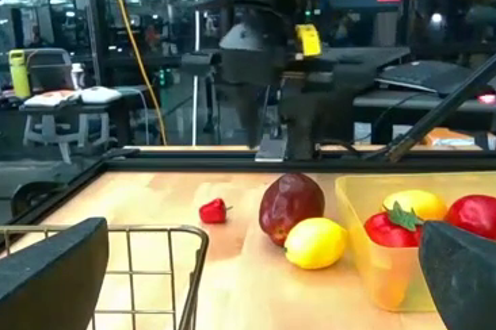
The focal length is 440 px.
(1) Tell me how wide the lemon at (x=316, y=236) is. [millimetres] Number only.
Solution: 61
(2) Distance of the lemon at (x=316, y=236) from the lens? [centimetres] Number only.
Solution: 44.9
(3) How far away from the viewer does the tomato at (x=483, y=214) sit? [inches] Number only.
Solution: 16.4
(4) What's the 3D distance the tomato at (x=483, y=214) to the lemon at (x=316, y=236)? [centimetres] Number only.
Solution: 15.9
